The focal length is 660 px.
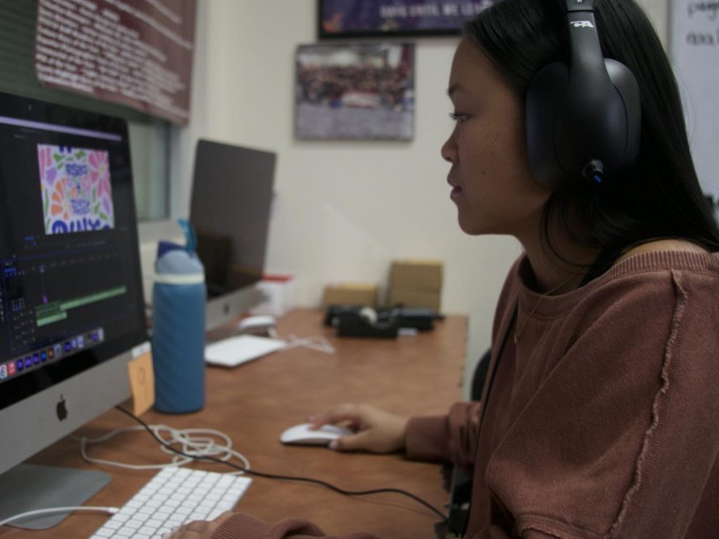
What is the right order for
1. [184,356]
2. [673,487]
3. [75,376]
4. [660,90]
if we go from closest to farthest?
[673,487], [660,90], [75,376], [184,356]

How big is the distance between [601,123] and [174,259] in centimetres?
71

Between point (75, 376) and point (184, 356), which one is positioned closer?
point (75, 376)

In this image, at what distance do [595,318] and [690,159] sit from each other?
0.78 ft

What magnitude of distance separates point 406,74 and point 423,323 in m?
0.82

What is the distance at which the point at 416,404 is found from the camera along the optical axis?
1265 mm

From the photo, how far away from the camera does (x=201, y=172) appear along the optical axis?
58.7 inches

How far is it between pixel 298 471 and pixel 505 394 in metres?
0.31

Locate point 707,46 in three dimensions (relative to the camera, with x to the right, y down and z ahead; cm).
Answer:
(104, -67, 206)

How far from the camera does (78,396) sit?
852 millimetres

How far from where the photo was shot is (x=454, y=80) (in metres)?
0.78

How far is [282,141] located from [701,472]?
1.85 metres

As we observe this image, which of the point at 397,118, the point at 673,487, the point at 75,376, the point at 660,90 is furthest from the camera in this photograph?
the point at 397,118

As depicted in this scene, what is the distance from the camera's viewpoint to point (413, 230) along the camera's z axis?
2.22m

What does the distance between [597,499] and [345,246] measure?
176cm

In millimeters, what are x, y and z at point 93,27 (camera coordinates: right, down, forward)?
(-618, -563, 1471)

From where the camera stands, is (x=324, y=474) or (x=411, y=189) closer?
(x=324, y=474)

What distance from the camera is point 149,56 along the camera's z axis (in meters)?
1.77

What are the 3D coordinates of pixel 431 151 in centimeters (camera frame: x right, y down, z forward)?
(23, -39, 219)

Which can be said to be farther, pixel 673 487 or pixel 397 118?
pixel 397 118

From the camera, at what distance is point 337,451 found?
1027 millimetres

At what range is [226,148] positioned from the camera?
1.57 meters

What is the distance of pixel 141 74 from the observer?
5.67ft
